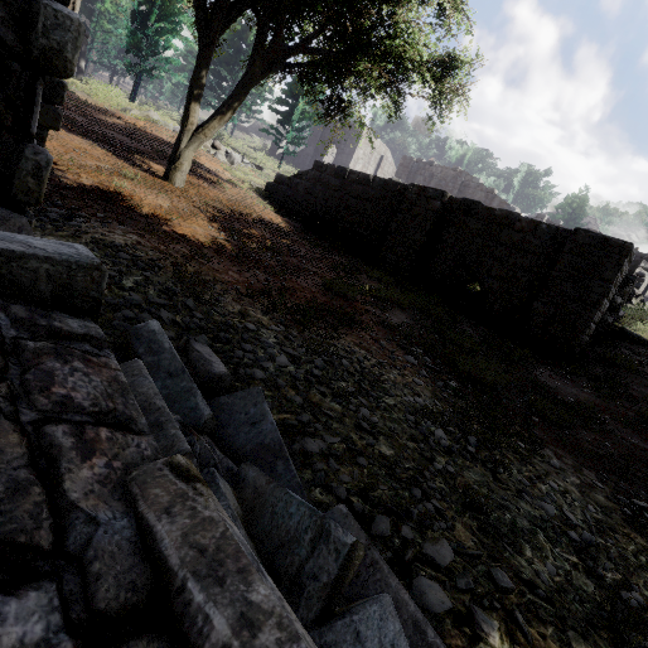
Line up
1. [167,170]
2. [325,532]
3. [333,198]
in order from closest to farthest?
[325,532]
[167,170]
[333,198]

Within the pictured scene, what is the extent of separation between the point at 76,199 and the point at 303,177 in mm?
10906

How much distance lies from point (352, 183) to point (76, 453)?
1463cm

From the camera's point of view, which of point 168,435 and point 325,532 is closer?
point 325,532

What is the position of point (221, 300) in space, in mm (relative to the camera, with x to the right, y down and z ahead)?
(-1425, -333, 5615)

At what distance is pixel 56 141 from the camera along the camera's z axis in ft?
29.4

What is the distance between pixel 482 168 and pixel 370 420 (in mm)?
74619

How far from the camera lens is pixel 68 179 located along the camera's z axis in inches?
281

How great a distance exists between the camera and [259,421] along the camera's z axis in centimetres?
319

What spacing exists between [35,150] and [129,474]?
2.32 metres

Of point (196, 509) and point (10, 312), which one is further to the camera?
point (10, 312)

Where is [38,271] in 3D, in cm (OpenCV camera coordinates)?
(-119, -22, 169)

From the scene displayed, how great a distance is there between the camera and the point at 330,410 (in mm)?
4264

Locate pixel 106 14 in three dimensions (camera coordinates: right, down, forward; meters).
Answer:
(-19.41, -27.70, 35.07)

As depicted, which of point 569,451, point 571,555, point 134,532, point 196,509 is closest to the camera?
point 134,532

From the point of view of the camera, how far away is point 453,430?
486 cm

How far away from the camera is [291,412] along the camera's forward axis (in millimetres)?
3956

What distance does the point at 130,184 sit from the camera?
27.3 ft

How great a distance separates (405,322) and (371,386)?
321 centimetres

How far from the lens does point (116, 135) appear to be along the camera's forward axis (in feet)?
39.8

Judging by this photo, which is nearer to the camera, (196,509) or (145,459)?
(196,509)

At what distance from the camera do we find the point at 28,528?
0.87 meters

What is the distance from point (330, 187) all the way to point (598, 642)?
14.5 meters
